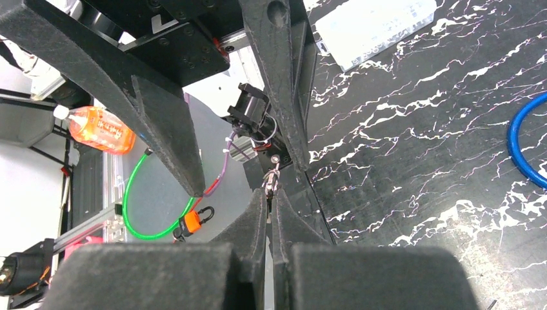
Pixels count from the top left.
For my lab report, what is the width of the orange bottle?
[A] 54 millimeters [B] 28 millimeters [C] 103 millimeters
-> [C] 103 millimeters
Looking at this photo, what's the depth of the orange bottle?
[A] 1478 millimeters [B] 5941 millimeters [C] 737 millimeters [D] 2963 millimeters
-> [C] 737 millimeters
